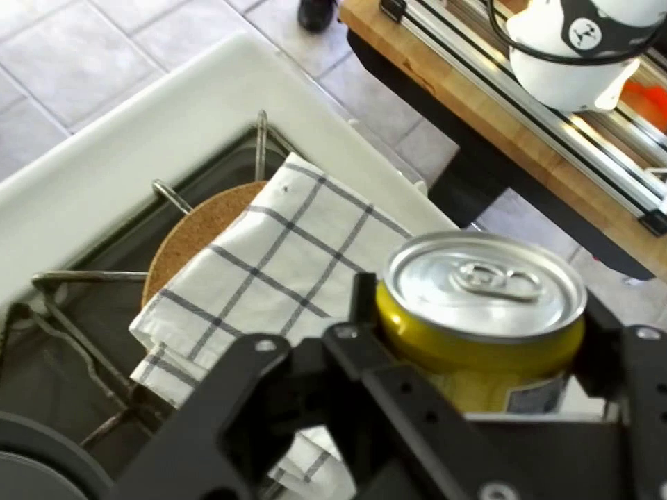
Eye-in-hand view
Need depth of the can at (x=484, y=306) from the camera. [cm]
13.1 cm
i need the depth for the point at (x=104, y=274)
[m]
0.347 m
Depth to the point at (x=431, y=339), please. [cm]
12.6 cm
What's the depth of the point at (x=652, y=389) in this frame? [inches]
3.6 in
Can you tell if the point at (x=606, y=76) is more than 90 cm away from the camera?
No
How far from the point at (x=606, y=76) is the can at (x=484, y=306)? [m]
0.615 m
